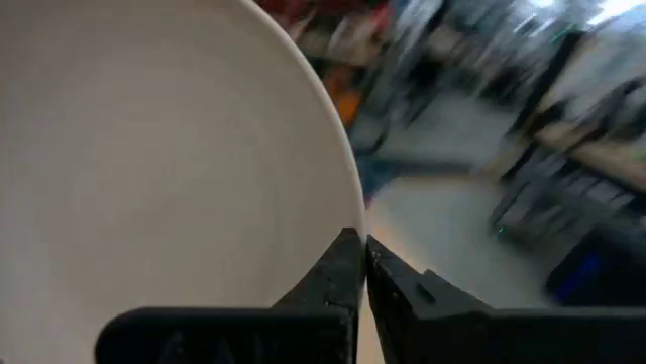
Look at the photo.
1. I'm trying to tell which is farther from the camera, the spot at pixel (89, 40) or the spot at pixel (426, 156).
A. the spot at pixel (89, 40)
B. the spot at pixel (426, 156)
B.
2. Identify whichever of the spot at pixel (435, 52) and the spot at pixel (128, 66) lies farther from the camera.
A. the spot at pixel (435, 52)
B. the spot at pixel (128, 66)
A.
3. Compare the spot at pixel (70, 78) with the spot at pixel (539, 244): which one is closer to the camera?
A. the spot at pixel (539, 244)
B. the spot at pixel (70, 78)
B.
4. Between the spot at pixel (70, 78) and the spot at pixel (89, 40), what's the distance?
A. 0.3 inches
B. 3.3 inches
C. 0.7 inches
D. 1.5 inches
C.
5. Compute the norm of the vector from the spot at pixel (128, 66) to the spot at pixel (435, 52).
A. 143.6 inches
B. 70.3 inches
A.
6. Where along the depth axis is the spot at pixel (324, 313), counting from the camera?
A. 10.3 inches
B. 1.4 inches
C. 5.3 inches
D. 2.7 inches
B.
